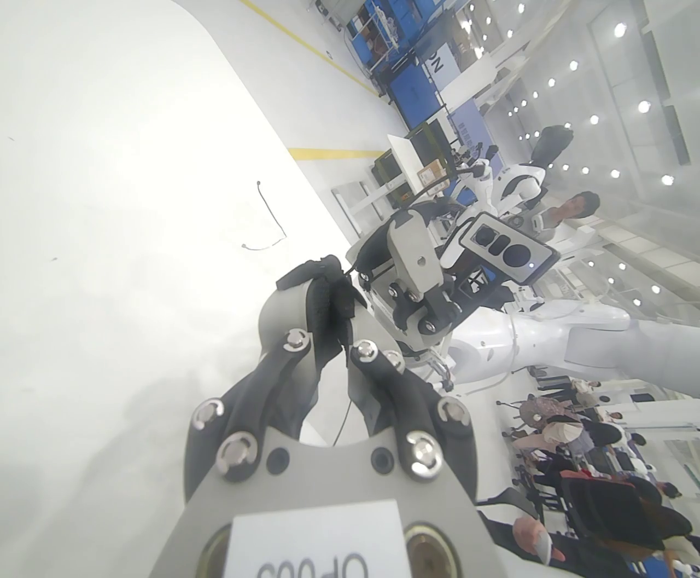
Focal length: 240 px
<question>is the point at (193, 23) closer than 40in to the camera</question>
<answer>Yes</answer>
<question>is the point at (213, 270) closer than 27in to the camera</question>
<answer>Yes</answer>
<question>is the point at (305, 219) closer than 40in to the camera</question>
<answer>Yes</answer>
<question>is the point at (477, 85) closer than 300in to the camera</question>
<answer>Yes</answer>
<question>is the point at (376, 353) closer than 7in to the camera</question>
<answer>Yes</answer>
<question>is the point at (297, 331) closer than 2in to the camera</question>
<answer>No</answer>
